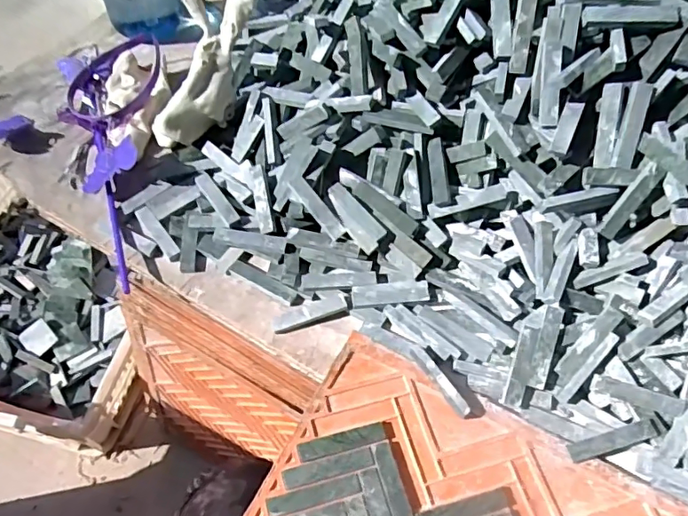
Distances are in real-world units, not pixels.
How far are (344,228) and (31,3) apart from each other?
1.162m

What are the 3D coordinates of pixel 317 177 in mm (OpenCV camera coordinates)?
(-23, -69, 456)

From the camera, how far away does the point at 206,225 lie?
0.456 m

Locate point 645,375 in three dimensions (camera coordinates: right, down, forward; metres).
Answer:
(0.224, 0.087, 0.403)

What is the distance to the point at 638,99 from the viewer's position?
401 mm

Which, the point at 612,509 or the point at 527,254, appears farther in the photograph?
the point at 527,254

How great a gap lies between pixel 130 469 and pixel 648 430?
2.360 ft

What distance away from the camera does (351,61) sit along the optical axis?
455 mm

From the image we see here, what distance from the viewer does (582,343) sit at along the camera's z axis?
15.95 inches

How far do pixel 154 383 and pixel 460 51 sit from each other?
0.577 m

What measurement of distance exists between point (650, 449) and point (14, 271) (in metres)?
0.869

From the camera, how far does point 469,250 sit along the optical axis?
17.65 inches

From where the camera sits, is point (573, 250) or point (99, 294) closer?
point (573, 250)

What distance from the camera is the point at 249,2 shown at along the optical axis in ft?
1.511

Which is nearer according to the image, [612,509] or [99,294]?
[612,509]

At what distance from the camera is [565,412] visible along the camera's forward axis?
1.344ft

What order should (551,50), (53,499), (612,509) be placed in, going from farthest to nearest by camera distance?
(53,499) > (551,50) > (612,509)

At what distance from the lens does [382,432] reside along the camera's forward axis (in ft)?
1.277

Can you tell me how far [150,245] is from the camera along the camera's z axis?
45.8 cm

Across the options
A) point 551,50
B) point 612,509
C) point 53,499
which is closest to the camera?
point 612,509

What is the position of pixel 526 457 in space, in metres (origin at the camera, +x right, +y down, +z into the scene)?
(0.132, 0.144, 0.388)

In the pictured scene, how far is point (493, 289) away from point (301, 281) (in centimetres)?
15.9

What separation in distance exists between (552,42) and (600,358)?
0.779 ft
